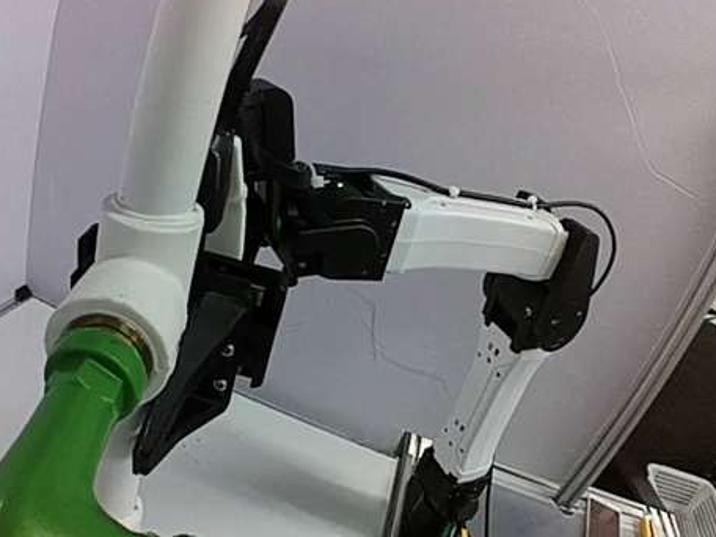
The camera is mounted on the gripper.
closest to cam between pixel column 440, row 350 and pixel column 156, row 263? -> Weighing pixel column 440, row 350 against pixel column 156, row 263 for camera distance, the nearer is pixel column 156, row 263.
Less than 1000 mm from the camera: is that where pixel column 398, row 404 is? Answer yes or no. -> yes
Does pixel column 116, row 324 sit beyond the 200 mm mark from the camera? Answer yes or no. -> no
